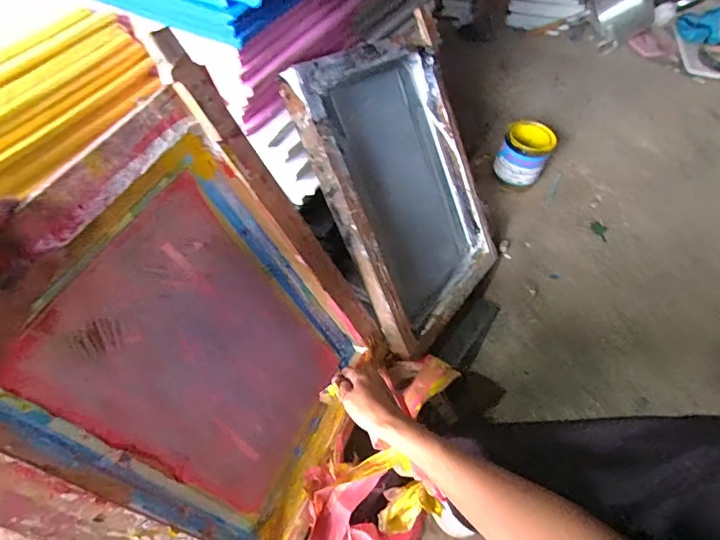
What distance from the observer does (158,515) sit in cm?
41.5

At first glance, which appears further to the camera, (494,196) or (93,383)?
(494,196)

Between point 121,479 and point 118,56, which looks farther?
point 118,56

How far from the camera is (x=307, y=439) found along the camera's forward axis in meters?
0.58

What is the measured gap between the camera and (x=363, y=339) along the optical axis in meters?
0.64

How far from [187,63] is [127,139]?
0.09 meters

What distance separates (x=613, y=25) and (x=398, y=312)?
130.9 centimetres

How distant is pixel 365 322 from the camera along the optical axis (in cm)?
63.2

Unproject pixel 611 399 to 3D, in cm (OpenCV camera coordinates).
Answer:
(42.0, 21.6, 72.3)

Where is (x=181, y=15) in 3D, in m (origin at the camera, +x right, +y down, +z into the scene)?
(-0.198, -0.283, 0.482)

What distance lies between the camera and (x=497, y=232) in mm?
927

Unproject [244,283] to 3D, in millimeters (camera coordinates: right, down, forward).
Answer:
(-133, 16, 496)

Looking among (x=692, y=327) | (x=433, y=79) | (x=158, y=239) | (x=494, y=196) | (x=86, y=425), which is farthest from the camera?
(x=494, y=196)

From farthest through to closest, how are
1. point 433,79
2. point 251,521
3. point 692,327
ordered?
point 692,327, point 433,79, point 251,521

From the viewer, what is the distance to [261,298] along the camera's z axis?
519mm

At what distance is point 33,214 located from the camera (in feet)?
1.01

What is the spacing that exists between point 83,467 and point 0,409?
86 millimetres

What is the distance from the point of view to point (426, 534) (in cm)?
60.5

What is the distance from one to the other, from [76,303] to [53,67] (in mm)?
295

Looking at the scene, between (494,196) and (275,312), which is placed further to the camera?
(494,196)

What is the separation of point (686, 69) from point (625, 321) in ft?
3.42

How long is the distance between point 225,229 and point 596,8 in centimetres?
148.6

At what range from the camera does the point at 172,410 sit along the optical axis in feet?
1.40
